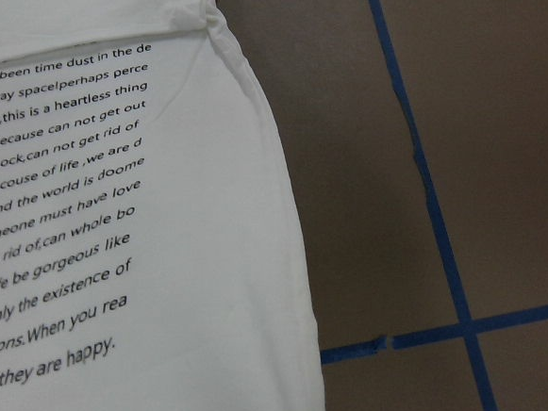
Q: Find the real distance, not the image one, between the surface at column 287, row 394 and the surface at column 2, row 282. (Unit: centimetres)
A: 20.5
Q: What is the distance between the camera and the surface at column 348, row 173, in centimetres?
A: 35.9
Q: So which is further, the surface at column 278, row 14 or the surface at column 2, row 282?
A: surface at column 278, row 14
